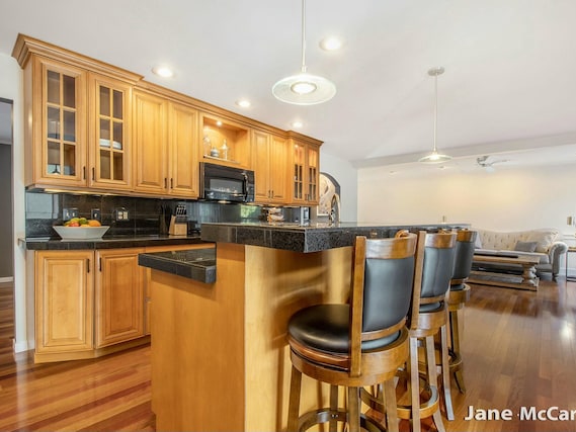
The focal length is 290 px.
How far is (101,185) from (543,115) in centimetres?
532

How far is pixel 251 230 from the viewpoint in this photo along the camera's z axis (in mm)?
1011

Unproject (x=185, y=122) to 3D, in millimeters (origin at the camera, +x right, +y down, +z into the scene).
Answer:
(-1142, -1042, 3280)

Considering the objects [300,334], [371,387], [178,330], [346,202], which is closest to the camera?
[300,334]

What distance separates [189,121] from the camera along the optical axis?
3317mm

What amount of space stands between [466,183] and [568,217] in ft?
7.03

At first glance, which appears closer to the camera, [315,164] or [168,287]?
[168,287]

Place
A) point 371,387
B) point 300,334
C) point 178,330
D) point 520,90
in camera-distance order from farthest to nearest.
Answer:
point 520,90, point 371,387, point 178,330, point 300,334

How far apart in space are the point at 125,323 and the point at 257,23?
2686mm

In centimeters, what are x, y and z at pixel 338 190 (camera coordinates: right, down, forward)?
(104, -52, 597)

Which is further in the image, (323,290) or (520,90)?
(520,90)

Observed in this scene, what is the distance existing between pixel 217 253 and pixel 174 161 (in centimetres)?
231

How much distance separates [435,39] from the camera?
8.60ft

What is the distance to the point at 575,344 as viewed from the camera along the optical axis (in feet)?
8.83

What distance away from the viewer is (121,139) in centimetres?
277

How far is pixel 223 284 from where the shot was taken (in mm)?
1164

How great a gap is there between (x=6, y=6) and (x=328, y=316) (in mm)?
2794

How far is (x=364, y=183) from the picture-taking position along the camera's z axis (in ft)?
31.0

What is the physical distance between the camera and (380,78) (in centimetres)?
325

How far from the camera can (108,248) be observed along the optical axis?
2429mm

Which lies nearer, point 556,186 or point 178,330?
point 178,330

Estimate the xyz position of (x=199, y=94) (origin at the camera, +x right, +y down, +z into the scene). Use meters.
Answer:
(-0.97, -1.34, 3.23)

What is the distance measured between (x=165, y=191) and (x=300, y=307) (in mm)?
2311
